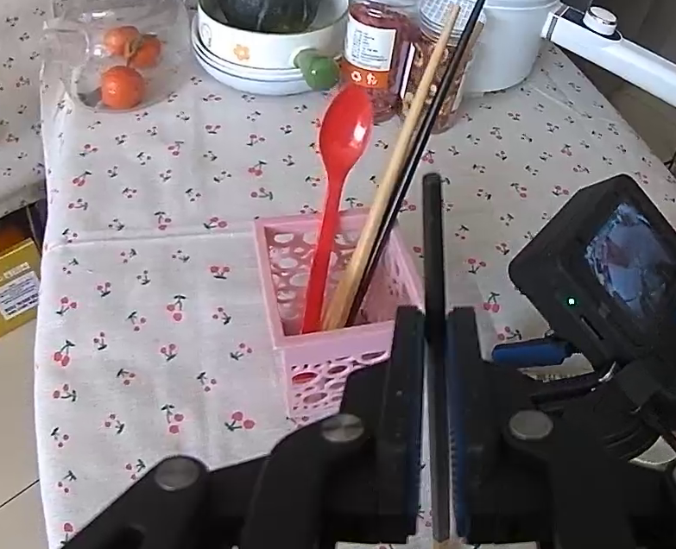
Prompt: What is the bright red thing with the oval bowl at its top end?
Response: a spoon

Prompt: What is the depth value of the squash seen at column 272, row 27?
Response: 445 mm

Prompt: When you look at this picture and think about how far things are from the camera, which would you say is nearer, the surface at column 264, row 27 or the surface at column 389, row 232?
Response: the surface at column 389, row 232

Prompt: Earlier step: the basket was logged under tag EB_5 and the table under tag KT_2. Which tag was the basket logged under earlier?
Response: The basket was logged under tag EB_5.

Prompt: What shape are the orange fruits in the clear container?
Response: round

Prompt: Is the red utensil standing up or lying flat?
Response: standing up, leaning

